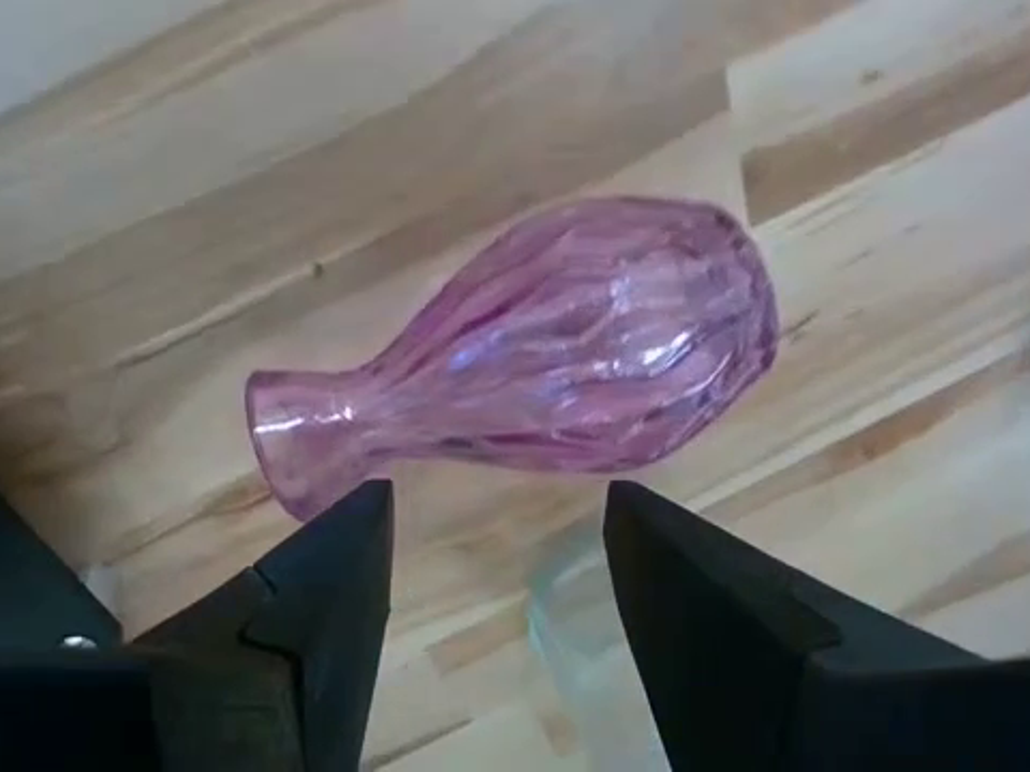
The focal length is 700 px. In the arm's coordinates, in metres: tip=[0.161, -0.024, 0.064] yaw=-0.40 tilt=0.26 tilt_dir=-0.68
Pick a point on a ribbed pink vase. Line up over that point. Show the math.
Ribbed pink vase: pixel (586, 344)
Going straight down, the gripper lands at: (453, 417)
Offset right in the image: about 0.025 m
Offset up in the image: about 0.016 m
Image right, in the arm's axes = (cos(yaw), sin(yaw)) = (cos(-0.40), sin(-0.40)) = (0.921, -0.389)
Image up, in the arm's axes = (-sin(yaw), cos(yaw)) = (0.389, 0.921)
Move = offset right * image right + offset up * image up = 0.025 * (0.921, -0.389) + 0.016 * (0.389, 0.921) = (0.029, 0.005) m
New position = tip + move = (0.161, -0.024) + (0.029, 0.005) = (0.190, -0.019) m
Length of the move = sqrt(0.029^2 + 0.005^2) = 0.029 m
Already lined up (within 0.02 m)? 0.029 >= 0.02, so no
